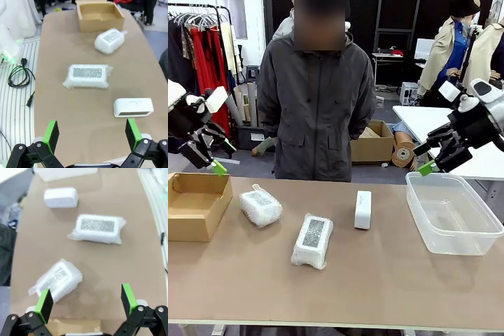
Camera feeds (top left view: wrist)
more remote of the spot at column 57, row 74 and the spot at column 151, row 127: spot at column 57, row 74
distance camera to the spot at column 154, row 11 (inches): 98.3
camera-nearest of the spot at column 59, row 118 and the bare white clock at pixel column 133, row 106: bare white clock at pixel column 133, row 106
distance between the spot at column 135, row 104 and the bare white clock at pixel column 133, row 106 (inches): 0.5
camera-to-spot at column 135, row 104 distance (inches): 15.7
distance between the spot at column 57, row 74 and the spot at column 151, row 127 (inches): 17.4
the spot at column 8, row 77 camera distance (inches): 26.8
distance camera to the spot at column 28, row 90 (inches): 26.1
